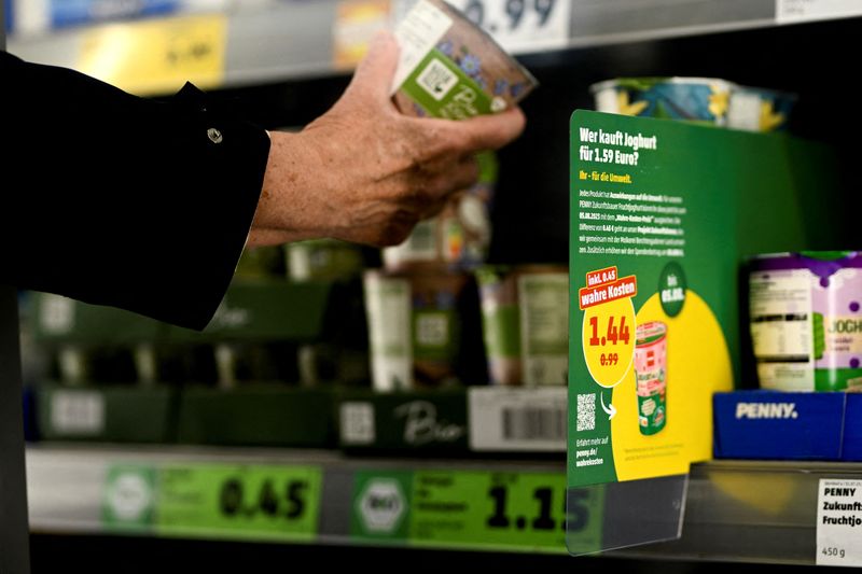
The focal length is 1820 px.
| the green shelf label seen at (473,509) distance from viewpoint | 50.3 in |
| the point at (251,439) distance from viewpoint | 57.3 in |
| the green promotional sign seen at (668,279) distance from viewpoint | 42.6 in |
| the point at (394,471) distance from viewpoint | 51.8 in |
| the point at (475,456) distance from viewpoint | 52.0 in |
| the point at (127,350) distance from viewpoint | 61.7 in |
